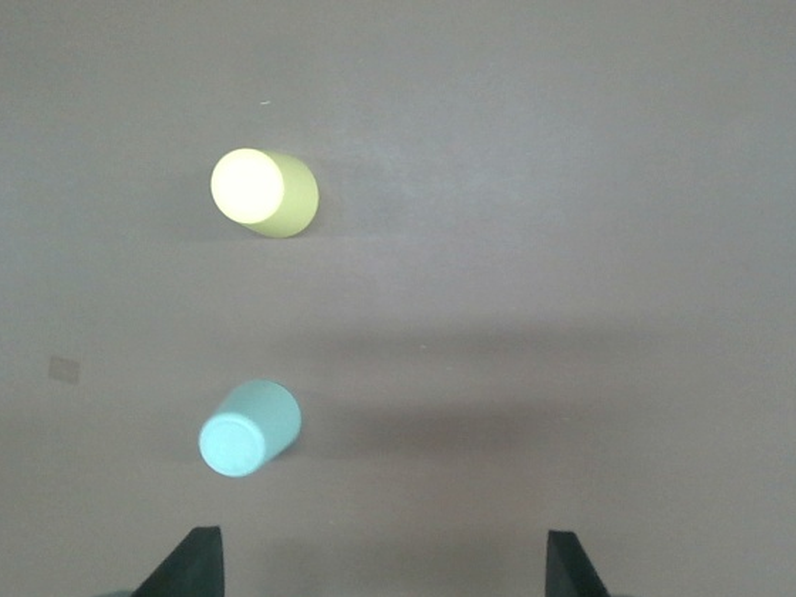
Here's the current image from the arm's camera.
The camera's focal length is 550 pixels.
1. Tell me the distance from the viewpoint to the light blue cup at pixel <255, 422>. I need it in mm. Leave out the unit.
454
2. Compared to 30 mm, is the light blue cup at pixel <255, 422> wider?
Yes.
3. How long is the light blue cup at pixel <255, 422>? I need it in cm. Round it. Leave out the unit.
10
